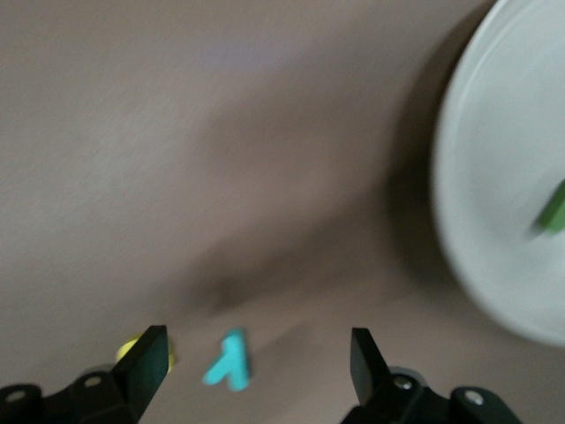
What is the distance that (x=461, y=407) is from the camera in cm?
9.5

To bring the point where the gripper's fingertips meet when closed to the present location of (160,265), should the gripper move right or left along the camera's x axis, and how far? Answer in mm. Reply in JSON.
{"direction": "left", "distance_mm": 55}

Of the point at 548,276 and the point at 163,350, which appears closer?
the point at 163,350

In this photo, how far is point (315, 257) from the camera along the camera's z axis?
183 millimetres

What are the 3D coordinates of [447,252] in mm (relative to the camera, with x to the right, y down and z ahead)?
(89, 21, 187)

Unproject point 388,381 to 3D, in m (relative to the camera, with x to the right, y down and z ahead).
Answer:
(0.033, 0.054, 0.109)

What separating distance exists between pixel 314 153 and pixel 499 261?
115 mm

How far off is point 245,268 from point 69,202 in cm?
9.4

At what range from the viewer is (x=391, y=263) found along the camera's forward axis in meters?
0.19

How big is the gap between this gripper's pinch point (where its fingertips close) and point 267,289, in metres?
0.03

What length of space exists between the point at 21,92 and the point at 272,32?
0.12 meters

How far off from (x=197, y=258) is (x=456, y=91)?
14.7 centimetres

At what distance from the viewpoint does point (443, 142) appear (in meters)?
0.15

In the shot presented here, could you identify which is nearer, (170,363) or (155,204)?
(155,204)

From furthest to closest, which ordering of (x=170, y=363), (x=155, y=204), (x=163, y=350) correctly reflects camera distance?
1. (x=170, y=363)
2. (x=155, y=204)
3. (x=163, y=350)

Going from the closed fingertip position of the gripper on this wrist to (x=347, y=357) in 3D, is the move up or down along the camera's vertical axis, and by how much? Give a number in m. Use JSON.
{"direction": "down", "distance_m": 0.025}

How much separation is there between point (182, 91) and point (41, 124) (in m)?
0.07

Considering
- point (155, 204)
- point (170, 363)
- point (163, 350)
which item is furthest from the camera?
point (170, 363)

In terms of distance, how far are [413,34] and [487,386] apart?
209mm

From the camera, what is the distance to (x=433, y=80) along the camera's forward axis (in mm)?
164

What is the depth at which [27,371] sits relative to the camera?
0.19 m

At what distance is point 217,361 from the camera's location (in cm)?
18.9

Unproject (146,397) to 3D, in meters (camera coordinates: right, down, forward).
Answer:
(-0.052, 0.070, 0.129)

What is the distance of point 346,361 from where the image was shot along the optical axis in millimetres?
201

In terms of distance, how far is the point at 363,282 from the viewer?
0.19 meters

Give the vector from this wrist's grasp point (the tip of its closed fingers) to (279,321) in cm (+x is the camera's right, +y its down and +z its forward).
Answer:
(0.8, 0.1, 2.8)

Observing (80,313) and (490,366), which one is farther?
(490,366)
